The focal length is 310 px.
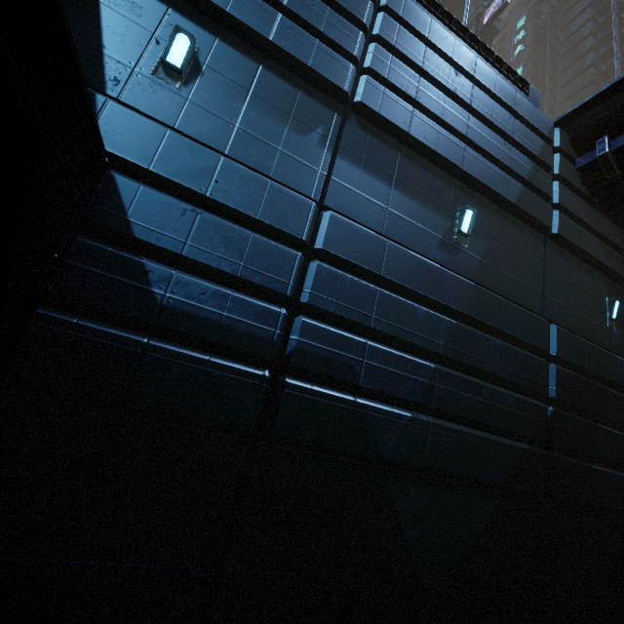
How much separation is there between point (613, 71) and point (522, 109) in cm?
5796

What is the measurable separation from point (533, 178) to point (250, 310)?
8.06 metres

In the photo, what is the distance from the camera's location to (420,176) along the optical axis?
6.49m

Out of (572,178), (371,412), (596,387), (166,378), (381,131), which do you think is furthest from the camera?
(572,178)

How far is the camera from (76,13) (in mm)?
4270

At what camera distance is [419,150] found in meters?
6.49

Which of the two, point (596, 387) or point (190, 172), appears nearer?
point (190, 172)

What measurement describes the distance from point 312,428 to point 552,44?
70.4 metres

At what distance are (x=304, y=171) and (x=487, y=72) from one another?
6322 millimetres

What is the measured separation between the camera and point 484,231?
7.03 meters

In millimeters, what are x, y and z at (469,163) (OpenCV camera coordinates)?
(3480, -3286, 6895)

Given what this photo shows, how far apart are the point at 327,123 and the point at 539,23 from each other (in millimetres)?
73458

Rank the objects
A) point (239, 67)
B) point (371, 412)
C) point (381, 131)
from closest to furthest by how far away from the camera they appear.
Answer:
point (371, 412), point (239, 67), point (381, 131)

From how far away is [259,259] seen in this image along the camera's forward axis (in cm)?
450

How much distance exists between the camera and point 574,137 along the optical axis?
8.80m

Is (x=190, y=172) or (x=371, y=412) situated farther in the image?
(x=371, y=412)

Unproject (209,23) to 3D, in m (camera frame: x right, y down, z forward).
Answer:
(-1.68, -4.69, 5.08)

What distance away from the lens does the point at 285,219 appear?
4.79 m

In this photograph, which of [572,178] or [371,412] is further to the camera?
[572,178]

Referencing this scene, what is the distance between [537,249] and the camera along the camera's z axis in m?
7.76

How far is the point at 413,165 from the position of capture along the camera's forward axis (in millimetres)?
6469

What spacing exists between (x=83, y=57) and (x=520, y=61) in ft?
221

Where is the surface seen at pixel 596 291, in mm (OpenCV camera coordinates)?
(7786, -574, 8547)
